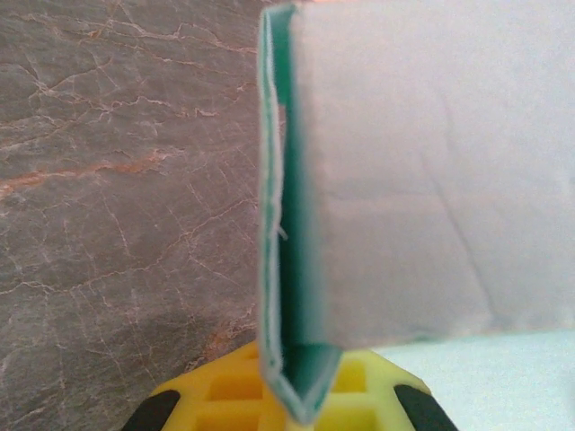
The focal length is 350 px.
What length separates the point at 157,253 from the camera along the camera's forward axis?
0.171 meters

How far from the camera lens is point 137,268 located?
162mm

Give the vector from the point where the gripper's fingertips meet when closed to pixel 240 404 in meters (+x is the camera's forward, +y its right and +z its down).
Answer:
(-0.034, -0.008, -0.003)

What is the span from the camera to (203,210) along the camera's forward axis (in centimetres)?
19.6

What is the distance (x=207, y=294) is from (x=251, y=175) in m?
0.084

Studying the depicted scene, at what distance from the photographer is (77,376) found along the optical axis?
0.436ft

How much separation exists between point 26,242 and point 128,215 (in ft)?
0.139

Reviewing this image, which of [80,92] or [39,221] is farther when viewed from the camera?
[80,92]

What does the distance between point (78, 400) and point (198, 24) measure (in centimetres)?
24.8

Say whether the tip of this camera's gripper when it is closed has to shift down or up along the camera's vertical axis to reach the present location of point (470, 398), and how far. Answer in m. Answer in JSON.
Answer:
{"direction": "down", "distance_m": 0.027}

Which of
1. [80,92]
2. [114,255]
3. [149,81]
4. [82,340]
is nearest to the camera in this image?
[82,340]

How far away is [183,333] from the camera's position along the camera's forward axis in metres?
0.162

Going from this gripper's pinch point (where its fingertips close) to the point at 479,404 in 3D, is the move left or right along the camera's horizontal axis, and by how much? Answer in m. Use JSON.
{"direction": "right", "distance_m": 0.065}

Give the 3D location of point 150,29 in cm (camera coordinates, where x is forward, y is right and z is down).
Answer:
(23.1, -8.7, -12.3)

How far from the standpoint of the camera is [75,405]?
5.09 inches

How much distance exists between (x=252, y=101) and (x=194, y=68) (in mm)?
46

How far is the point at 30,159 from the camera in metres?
0.156

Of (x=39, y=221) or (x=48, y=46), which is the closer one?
(x=39, y=221)

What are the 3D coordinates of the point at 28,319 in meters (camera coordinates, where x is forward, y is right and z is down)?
(0.132, -0.096, 0.039)

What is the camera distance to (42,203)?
0.152 metres

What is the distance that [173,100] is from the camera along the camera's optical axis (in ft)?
0.711

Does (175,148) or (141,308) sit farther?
(175,148)

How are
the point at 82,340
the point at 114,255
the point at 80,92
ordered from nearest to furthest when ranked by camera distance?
the point at 82,340, the point at 114,255, the point at 80,92

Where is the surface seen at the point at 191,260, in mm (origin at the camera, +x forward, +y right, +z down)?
(179, -46, 23)

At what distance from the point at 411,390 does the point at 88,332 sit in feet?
0.424

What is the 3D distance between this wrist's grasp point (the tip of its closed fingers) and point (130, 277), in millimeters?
96

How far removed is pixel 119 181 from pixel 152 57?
95mm
